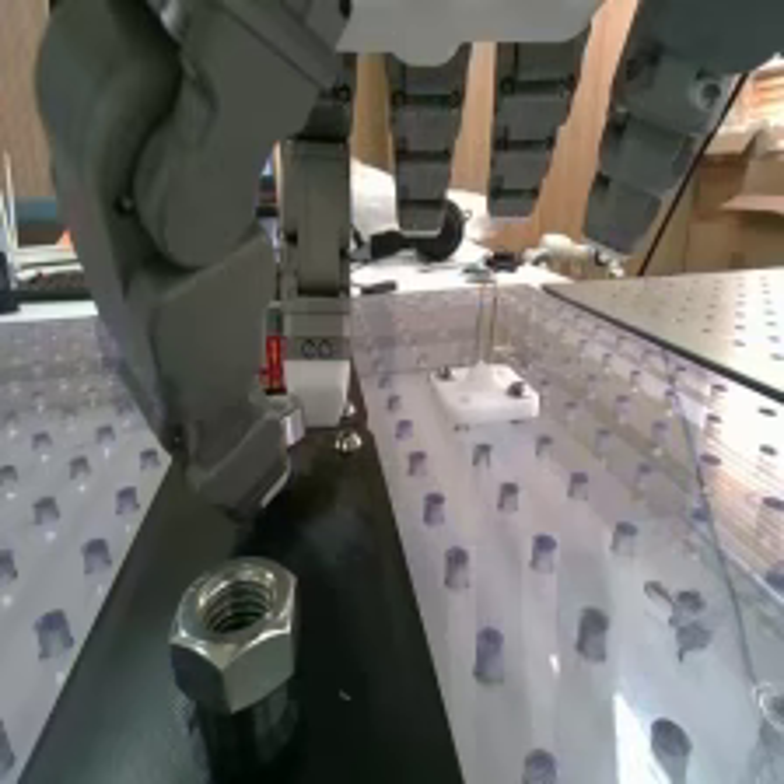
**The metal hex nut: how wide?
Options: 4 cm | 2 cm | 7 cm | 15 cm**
2 cm

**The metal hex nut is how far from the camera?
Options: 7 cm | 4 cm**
7 cm

